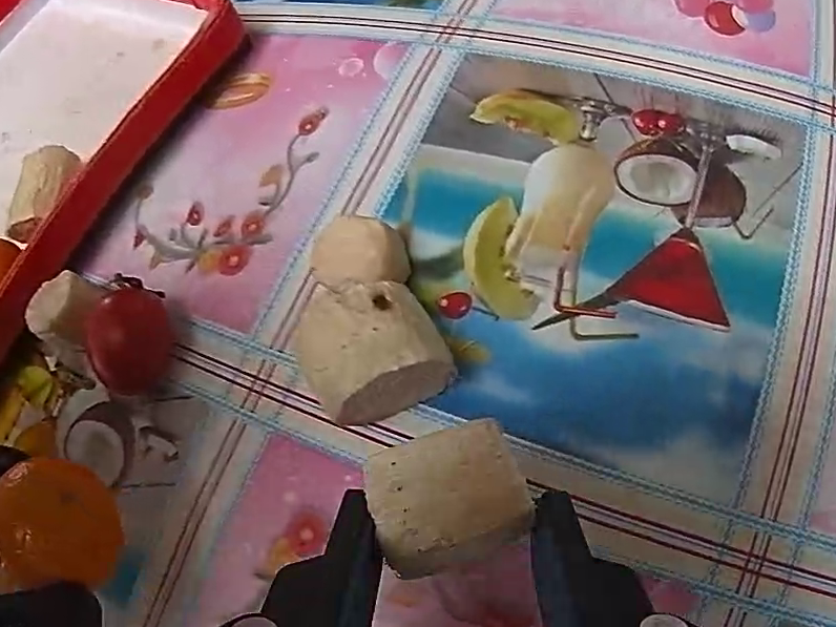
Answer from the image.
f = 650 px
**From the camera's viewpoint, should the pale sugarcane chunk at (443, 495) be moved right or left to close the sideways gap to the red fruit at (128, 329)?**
left

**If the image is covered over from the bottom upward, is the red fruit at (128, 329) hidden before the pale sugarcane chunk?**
no

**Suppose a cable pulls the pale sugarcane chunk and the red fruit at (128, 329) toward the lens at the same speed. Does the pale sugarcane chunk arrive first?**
yes

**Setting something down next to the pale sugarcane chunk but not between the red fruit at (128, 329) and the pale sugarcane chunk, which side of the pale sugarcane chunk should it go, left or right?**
right

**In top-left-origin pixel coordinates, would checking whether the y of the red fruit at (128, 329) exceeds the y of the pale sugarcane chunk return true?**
no

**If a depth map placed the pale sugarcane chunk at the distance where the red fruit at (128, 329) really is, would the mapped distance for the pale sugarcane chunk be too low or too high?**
too high

